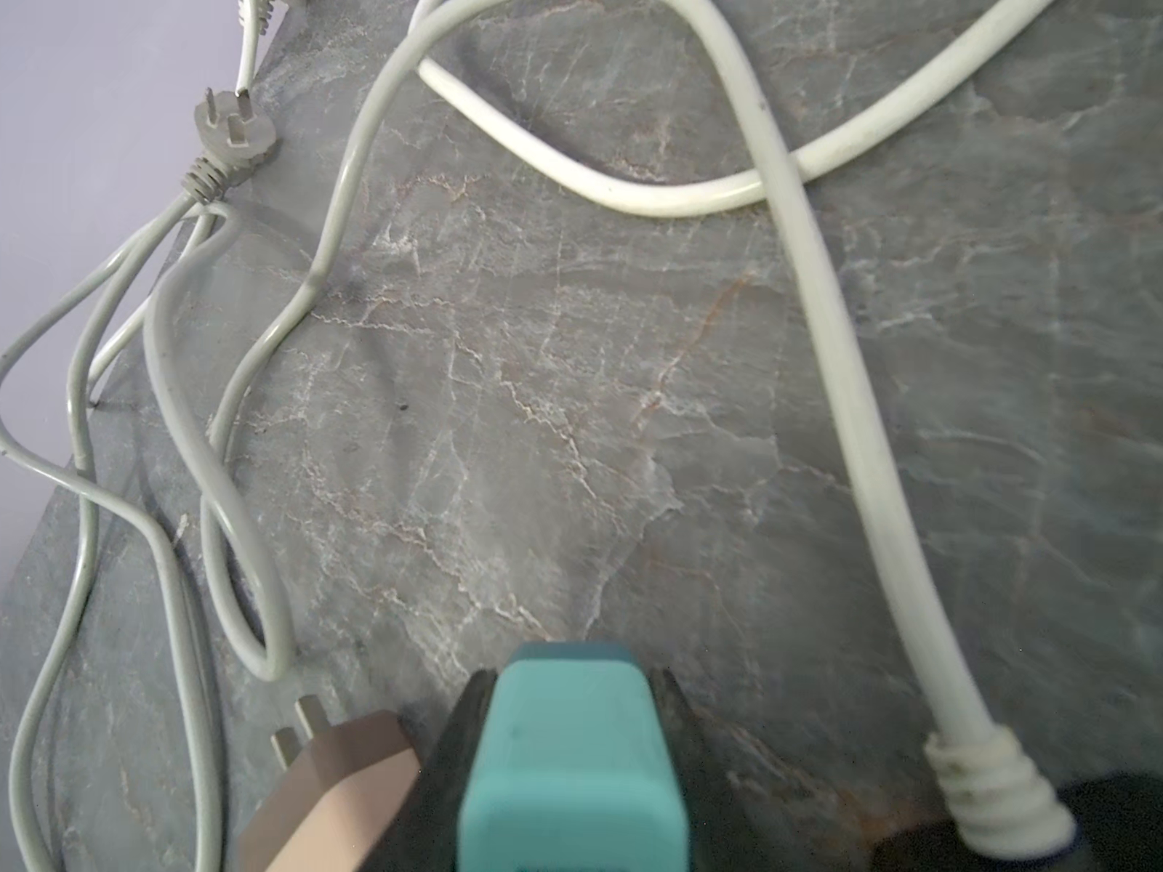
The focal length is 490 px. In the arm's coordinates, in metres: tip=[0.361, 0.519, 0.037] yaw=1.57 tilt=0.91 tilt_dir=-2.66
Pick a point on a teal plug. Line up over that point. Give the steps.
Teal plug: at (571, 801)
Going straight down, the gripper lands at: (610, 681)
Error right in the image: about 0.021 m, after correcting for the viewing angle (in raw pixels, the point is left of the landing spot)
Error up in the image: about -0.003 m
Image right, in the arm's axes = (cos(yaw), sin(yaw)) = (cos(1.57), sin(1.57)) = (0.001, 1.000)
Image up, in the arm's axes = (-sin(yaw), cos(yaw)) = (-1.000, 0.001)
Move = error right * image right + error up * image up = 0.021 * (0.001, 1.000) + (-0.003) * (-1.000, 0.001) = (0.003, 0.021) m
New position = tip + move = (0.361, 0.519) + (0.003, 0.021) = (0.364, 0.540) m
Distance to move = sqrt(0.003^2 + 0.021^2) = 0.021 m
Lined up before moving (within 0.02 m)? 0.021 >= 0.02, so no
